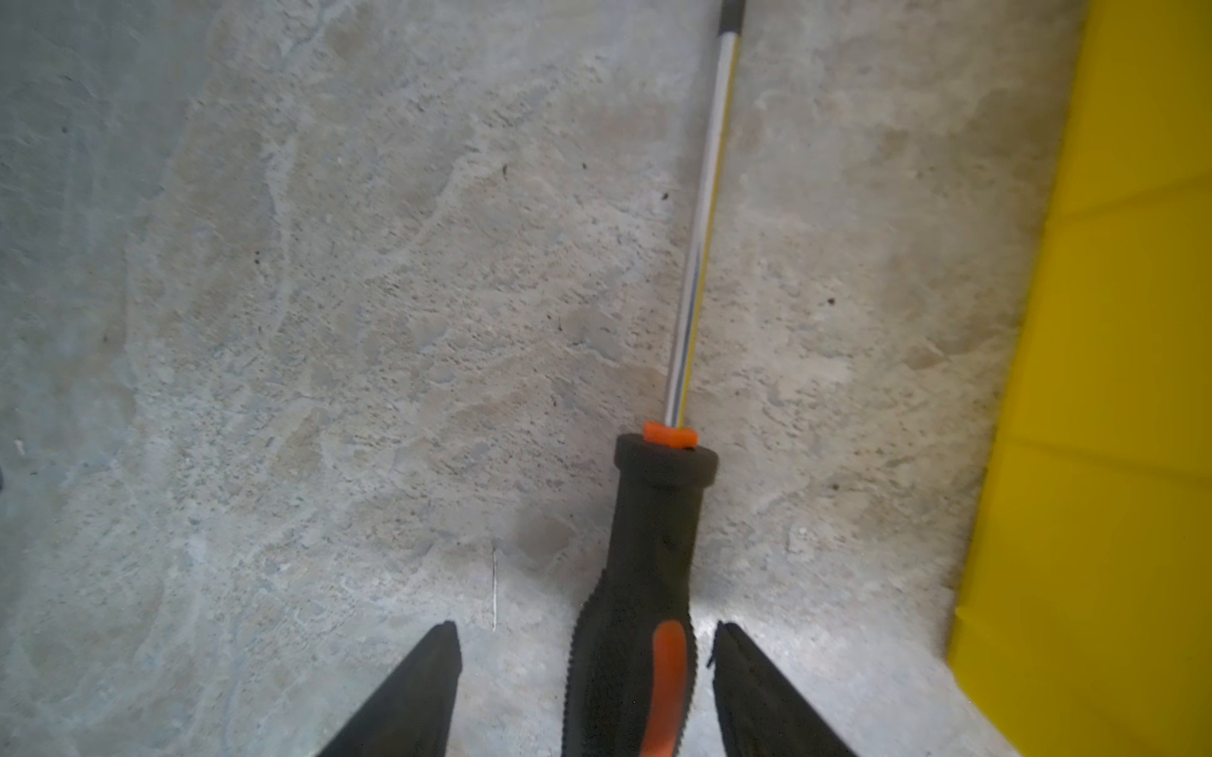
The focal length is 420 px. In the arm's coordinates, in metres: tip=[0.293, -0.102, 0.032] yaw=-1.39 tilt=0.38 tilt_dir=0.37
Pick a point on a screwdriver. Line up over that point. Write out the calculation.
Screwdriver: pixel (629, 689)
Where the gripper would land: (594, 606)
Offset right in the image ≈ 0.007 m
Offset up in the image ≈ -0.015 m
Image right, in the arm's axes = (cos(yaw), sin(yaw)) = (cos(-1.39), sin(-1.39)) = (0.180, -0.984)
Image up, in the arm's axes = (-sin(yaw), cos(yaw)) = (0.984, 0.180)
Move = offset right × image right + offset up × image up = 0.007 × (0.180, -0.984) + (-0.015) × (0.984, 0.180) = (-0.013, -0.010) m
Goal = tip + move = (0.293, -0.102) + (-0.013, -0.010) = (0.280, -0.112) m
Length of the move = √((-0.013)² + (-0.010)²) = 0.016 m
Already lined up (within 0.02 m)? 0.016 < 0.02, so yes
